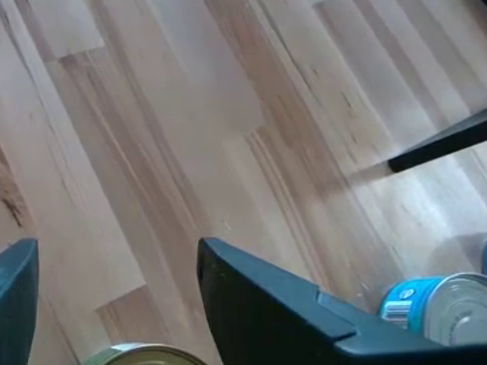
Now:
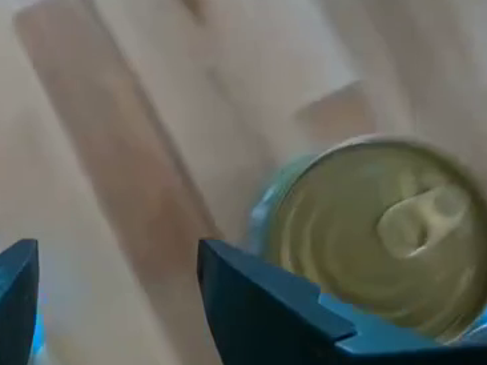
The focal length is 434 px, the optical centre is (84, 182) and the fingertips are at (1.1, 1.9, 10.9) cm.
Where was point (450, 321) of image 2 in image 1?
out of view
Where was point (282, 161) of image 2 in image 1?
[83, 358]
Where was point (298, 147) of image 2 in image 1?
[98, 343]
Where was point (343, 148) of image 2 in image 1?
[132, 350]
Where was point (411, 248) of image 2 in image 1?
out of view
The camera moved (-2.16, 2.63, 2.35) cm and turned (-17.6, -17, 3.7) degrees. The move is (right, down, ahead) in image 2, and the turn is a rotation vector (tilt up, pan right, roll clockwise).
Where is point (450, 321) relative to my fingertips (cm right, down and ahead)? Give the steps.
In image 1: out of view, so can't triangulate
Depth ≈ 16.3 cm
Right of the camera ≈ 13.9 cm
Down from the camera ≈ 5.3 cm
From the fingertips = (right, down, depth) - fingertips = (13.9, 5.3, 16.3) - (1.1, 1.9, 10.9) = (12.8, 3.4, 5.4) cm
Between the fingers? no
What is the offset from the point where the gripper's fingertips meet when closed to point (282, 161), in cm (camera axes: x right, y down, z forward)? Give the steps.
In image 1: (83, 358)
Lens distortion: small
Without the rotation = (83, 358) rotated by (17.6, 17, -3.7) degrees = (219, 215)
Disparity in x = 219 - 282 = -63 px
Pixels from centre = 219 - 84 = 135 px
Depth = (focal length × move right - pixels from centre × move ahead) / disparity = (434 × (-2.16) - 135 × 2.35) / (-63) = (-937.44 - 317.25) / (-63) = -1254.69 / (-63) = 19.9 cm
Right of the camera = (x - centre x) × depth / focal length = (282 - 84) × 19.9 / 434 = 9.1 cm
Down from the camera = (y - centre y) × depth / focal length = (161 - 182) × 19.9 / 434 = -1.0 cm
From the fingertips = (right, down, depth) - fingertips = (9.1, -1.0, 19.9) - (1.1, 1.9, 10.9) = (8.0, -2.9, 9.0) cm
Between the fingers? no
